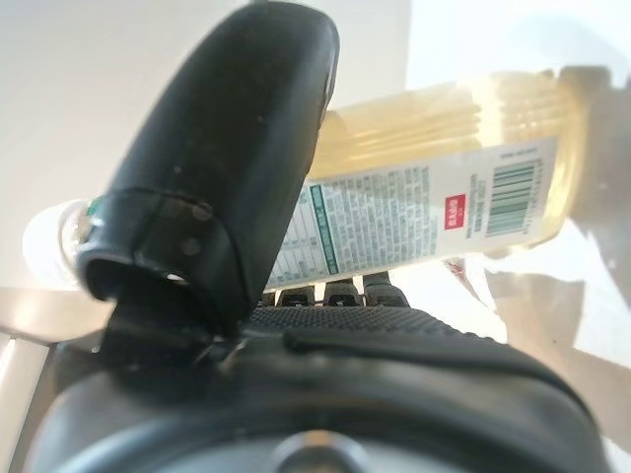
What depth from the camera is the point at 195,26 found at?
223mm

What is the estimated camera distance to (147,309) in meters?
0.056

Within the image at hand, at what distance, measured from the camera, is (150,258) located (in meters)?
0.049

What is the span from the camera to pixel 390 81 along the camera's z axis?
0.857 feet

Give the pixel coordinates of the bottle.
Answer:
(443, 168)
